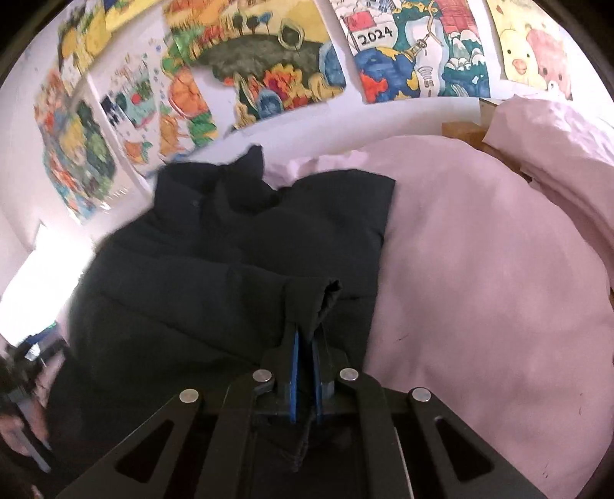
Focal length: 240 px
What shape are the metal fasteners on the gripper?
Round
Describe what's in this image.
A gripper is at a dark piece of clothing or fabric on a pink-covered bed, with colorful drawings on the wall behind.
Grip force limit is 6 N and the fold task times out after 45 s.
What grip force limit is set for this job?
6 N
How much more distant from the viewpoint is the spot at (132, 116) than the spot at (443, 332)?
224 mm
How far is the pink bedspread at (479, 268) from where the picture was taken?
128 mm
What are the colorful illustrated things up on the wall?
Colored-in drawings or coloring pages
Which is farther away in this picture, the spot at (346, 256) or the spot at (353, 142)?
The spot at (353, 142)
Compute the depth of the spot at (125, 197) in camera coordinates.
537 mm
